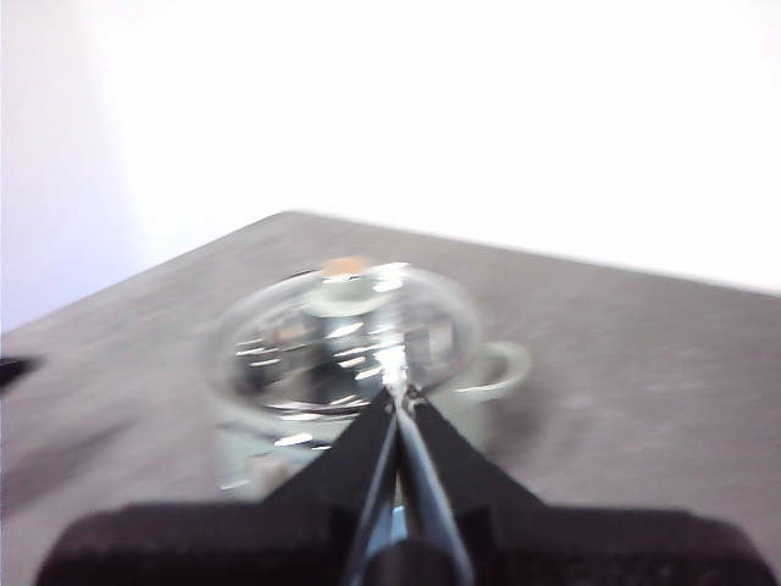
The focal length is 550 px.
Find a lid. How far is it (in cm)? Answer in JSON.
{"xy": [313, 344], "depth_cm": 54.8}
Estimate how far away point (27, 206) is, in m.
1.233
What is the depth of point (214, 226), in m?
1.321
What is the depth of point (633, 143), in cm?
75.8
